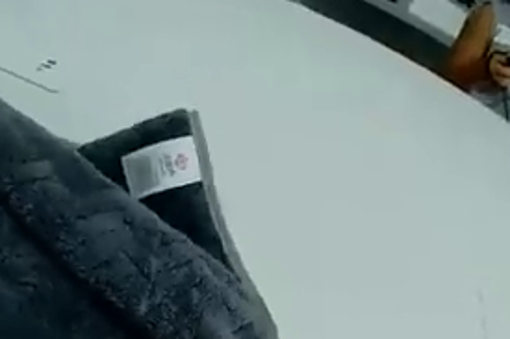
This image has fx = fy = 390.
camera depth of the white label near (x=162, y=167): 25 centimetres
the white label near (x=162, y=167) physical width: 3 centimetres
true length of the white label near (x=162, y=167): 5 centimetres
